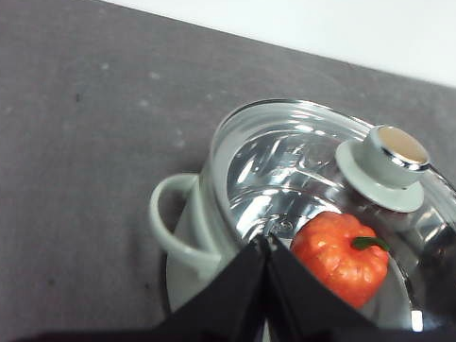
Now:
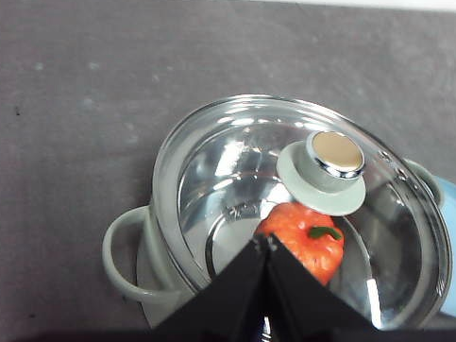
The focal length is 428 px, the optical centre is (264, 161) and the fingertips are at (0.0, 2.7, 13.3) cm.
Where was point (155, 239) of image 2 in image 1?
[202, 203]
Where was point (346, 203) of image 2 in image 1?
[402, 201]
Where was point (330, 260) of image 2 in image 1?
[374, 274]
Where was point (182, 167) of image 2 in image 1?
[236, 153]
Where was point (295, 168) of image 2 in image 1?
[355, 161]
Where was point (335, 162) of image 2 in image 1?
[400, 153]
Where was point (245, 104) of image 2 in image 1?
[305, 112]
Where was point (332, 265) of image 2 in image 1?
[375, 279]
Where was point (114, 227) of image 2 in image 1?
[163, 186]
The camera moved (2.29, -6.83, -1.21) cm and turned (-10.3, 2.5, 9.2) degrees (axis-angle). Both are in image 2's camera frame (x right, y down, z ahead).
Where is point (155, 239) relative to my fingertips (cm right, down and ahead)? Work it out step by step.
Same point in image 1: (202, 203)
Lens distortion: small
Without the rotation = (202, 203) rotated by (10.3, -2.5, -9.2) degrees = (184, 137)
Disparity in y = 137 - 239 = -102 px
Pixels from centre = 137 - 161 = -24 px
Depth = (focal length * move down - pixels from centre * move ahead) / disparity = (428 * (-6.83) - (-24) * (-1.21)) / (-102) = (-2923.24 - 29.04) / (-102) = -2952.28 / (-102) = 28.9 cm
Right of the camera = (x - centre x) * depth / focal length = (155 - 264) * 28.9 / 428 = -7.4 cm
Down from the camera = (y - centre y) * depth / focal length = (239 - 161) * 28.9 / 428 = 5.3 cm
From the fingertips = (right, down, depth) - fingertips = (-7.4, 5.3, 28.9) - (0.0, 2.7, 13.3) = (-7.4, 2.6, 15.6) cm
If I closed now, would that point be between the fingertips? no
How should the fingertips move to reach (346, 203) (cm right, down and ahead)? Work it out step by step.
Same point in image 1: (402, 201)
Lens distortion: small
Without the rotation = (402, 201) rotated by (10.3, -2.5, -9.2) degrees = (381, 103)
Disparity in y = 103 - 203 = -100 px
Pixels from centre = 103 - 161 = -58 px
Depth = (focal length * move down - pixels from centre * move ahead) / disparity = (428 * (-6.83) - (-58) * (-1.21)) / (-100) = (-2923.24 - 70.18) / (-100) = -2993.42 / (-100) = 29.9 cm
Right of the camera = (x - centre x) * depth / focal length = (346 - 264) * 29.9 / 428 = 5.7 cm
Down from the camera = (y - centre y) * depth / focal length = (203 - 161) * 29.9 / 428 = 2.9 cm
From the fingertips = (right, down, depth) - fingertips = (5.7, 2.9, 29.9) - (0.0, 2.7, 13.3) = (5.7, 0.2, 16.6) cm
If I closed now, would that point be between the fingertips? no
